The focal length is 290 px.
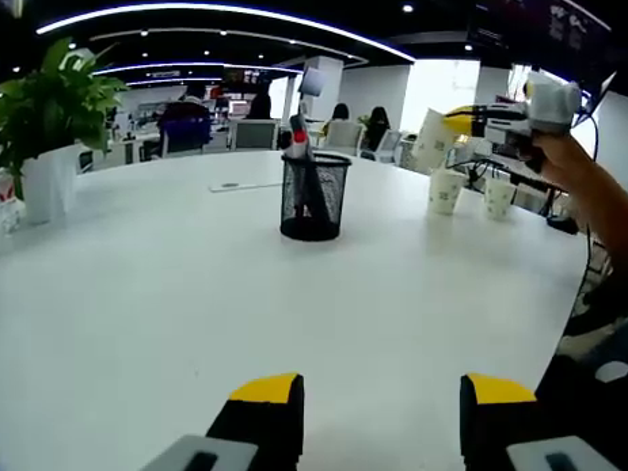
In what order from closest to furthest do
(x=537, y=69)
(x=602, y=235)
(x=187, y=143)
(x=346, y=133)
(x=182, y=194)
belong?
1. (x=602, y=235)
2. (x=182, y=194)
3. (x=537, y=69)
4. (x=187, y=143)
5. (x=346, y=133)

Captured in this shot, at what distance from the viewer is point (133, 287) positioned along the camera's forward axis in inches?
9.41

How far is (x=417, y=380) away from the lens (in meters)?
0.161

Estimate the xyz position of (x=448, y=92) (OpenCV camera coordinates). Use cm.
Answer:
(235.7, -273.6, 448.1)

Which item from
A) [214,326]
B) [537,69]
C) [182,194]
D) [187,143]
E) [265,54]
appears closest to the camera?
[214,326]

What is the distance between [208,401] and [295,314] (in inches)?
4.08

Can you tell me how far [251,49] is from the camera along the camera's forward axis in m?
5.536

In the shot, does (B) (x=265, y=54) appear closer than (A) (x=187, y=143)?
No

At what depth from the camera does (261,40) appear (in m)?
4.975

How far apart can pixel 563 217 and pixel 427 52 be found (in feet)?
18.300

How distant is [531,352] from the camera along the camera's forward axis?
0.570ft

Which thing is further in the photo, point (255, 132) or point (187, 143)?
point (255, 132)

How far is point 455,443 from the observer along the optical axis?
0.114 metres

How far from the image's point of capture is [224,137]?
2.920 metres

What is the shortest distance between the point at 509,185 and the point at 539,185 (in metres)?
0.229

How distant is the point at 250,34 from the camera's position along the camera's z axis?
440.7cm

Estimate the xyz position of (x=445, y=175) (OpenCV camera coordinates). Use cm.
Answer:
(24.3, -11.6, 49.2)

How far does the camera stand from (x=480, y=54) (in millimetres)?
3722

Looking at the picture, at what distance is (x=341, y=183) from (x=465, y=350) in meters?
0.237

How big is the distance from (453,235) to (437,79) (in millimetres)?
5585

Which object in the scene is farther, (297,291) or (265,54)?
(265,54)

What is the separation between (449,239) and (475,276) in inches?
4.50

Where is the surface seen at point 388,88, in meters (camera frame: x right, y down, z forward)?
(1.441, -3.158, 5.431)
